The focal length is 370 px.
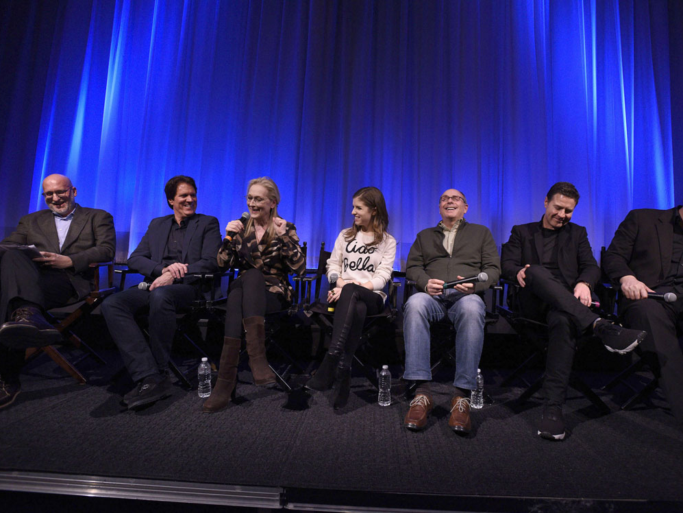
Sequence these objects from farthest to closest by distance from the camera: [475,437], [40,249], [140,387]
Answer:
[40,249]
[140,387]
[475,437]

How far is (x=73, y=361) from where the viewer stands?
3.34m

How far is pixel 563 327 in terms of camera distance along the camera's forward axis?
2.16m

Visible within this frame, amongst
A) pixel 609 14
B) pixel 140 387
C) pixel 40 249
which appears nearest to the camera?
pixel 140 387

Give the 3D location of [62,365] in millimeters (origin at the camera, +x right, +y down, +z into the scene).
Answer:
(-1960, 772, 2747)

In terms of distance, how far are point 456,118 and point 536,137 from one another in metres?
0.83

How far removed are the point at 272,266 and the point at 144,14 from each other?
3498 millimetres

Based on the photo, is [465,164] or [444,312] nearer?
[444,312]

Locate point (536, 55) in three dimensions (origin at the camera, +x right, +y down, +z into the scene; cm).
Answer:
(204, -209, 376)

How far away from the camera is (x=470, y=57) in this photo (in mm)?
3838

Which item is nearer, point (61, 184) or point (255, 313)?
point (255, 313)

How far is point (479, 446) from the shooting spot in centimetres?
189

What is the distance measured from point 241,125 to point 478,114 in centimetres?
251

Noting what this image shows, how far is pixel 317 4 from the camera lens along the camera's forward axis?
401 centimetres

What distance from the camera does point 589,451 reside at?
1.83 metres

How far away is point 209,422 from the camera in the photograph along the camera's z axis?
218cm

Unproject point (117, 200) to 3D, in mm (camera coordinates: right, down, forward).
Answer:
(-2338, -587, 4049)

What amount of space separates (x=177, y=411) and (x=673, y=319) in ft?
10.4

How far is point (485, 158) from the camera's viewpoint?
375 cm

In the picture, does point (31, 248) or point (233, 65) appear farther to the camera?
point (233, 65)

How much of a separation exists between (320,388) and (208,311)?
1.05 meters

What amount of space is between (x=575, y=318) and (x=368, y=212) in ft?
5.13

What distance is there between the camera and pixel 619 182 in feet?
11.7
